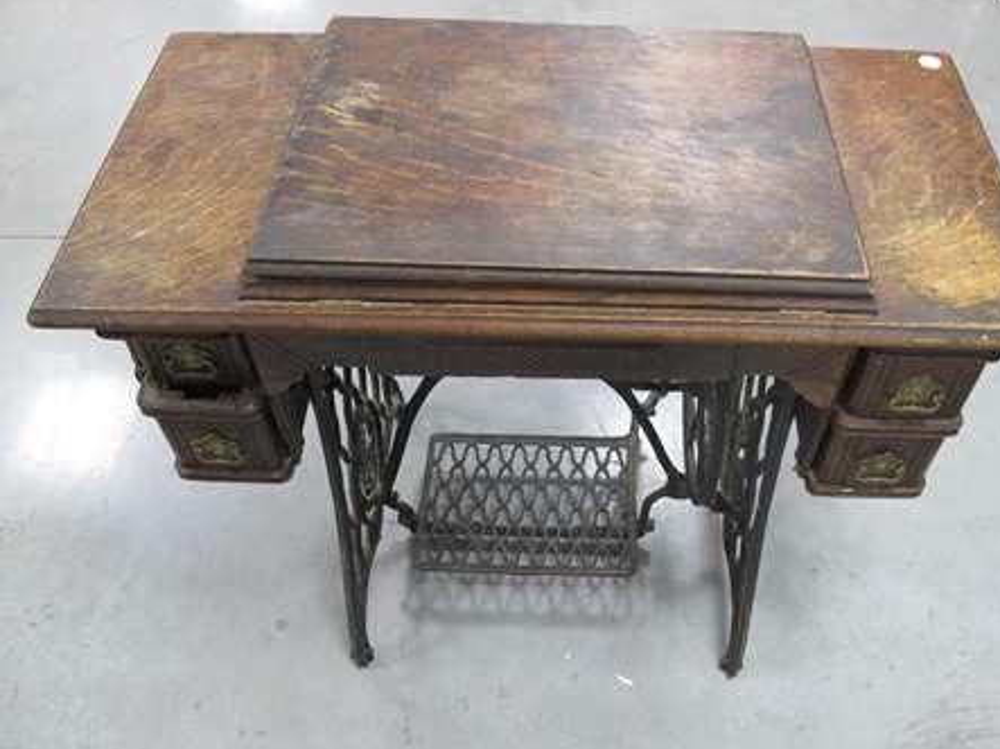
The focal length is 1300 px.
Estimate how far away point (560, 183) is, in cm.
119.8
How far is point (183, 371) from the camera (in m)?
1.22
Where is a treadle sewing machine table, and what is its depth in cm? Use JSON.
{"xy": [554, 271], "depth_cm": 113.4}
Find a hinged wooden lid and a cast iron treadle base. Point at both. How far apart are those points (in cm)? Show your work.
Hinged wooden lid: pixel (560, 168), depth ≈ 121.1 cm
Cast iron treadle base: pixel (529, 506), depth ≈ 175.6 cm
Gap in the image plane ≈ 37.3 cm
Depth gap = 175.6 − 121.1 = 54.5 cm
Straight-line distance = √(gap in the image plane² + depth gap²) = √(37.3² + 54.5²) = 66.0 cm
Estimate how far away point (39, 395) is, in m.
1.96
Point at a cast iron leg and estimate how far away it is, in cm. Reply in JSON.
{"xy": [750, 501], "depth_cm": 160.7}
